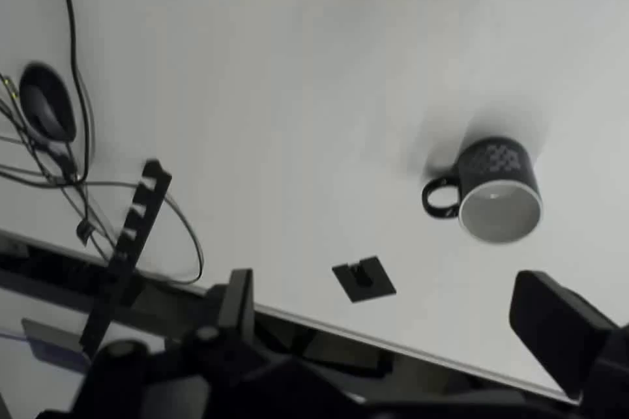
Given a 10 centimeters finger opening, is the mouse narrow enough?
A) Yes
B) No
A

In the wrist camera image, which vertical direction is the mug from the mouse? Choose down or up.
A) up
B) down
B

Does the mug measure over 20 centimeters across?
A) No
B) Yes
A

